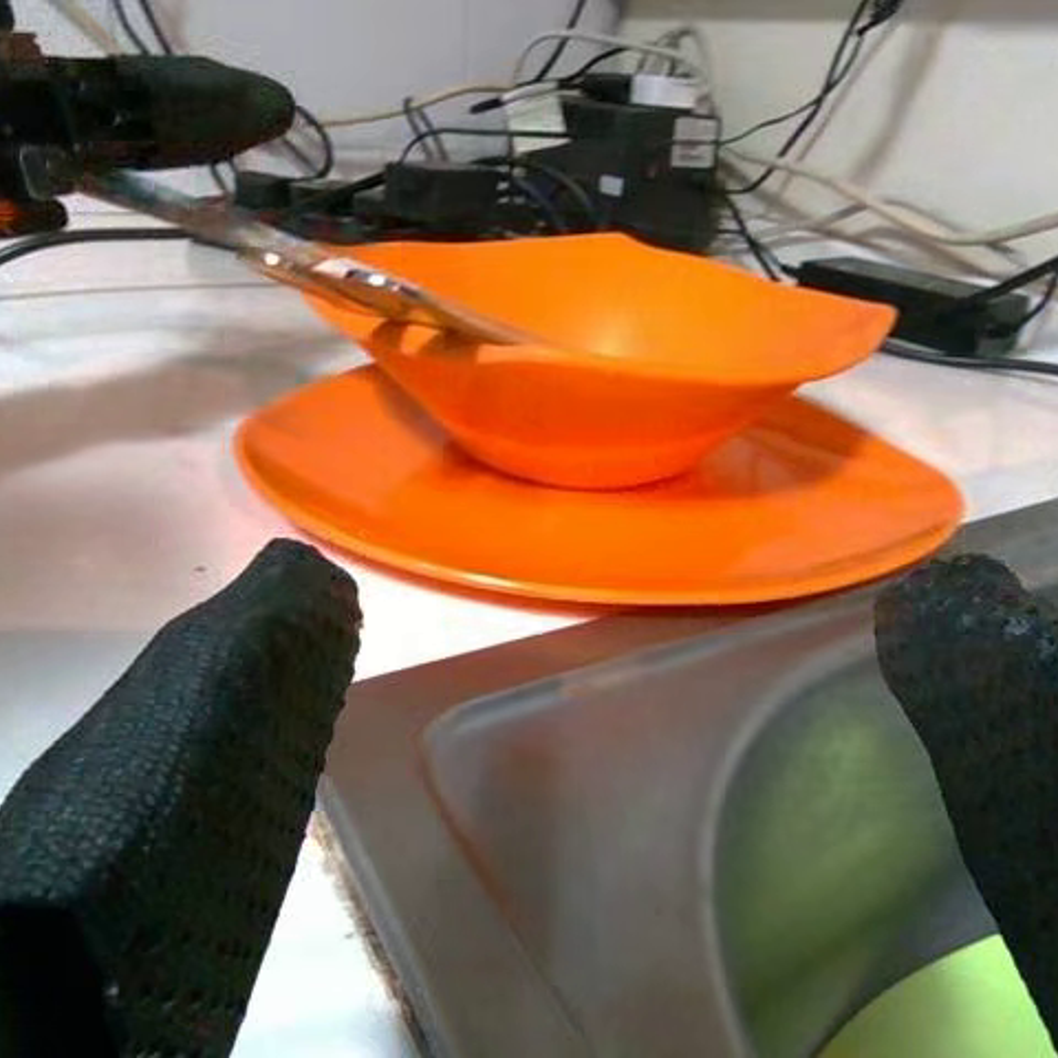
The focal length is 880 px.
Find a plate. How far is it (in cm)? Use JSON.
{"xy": [805, 505], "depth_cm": 29.3}
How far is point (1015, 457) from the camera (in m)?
0.384
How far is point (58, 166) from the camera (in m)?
0.221
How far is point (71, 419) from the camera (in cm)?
33.1
